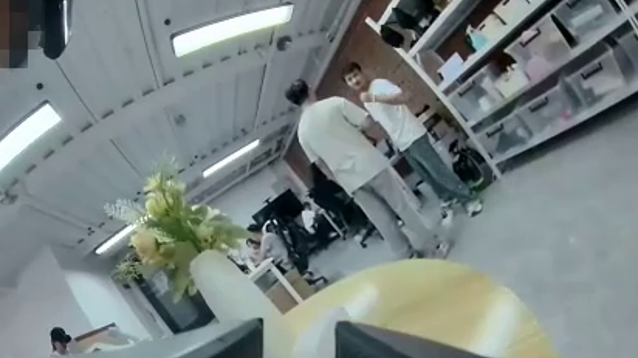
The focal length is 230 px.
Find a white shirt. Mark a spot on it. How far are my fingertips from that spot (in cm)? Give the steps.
Where the fingertips would meet: pixel (289, 315), depth ≈ 10.7 cm
White shirt: pixel (327, 134), depth ≈ 167.5 cm
Forward = object depth - fingertip depth = 167.5 - 10.7 = 156.8 cm
Right of the fingertips ≈ 18.1 cm
Down from the fingertips ≈ -58.9 cm
Straight-line distance = √(forward² + right² + down²) = √(156.8² + 18.1² + (-58.9)²) = 168.5 cm
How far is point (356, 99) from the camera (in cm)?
349.2
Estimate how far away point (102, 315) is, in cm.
267.8
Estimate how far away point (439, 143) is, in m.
2.282
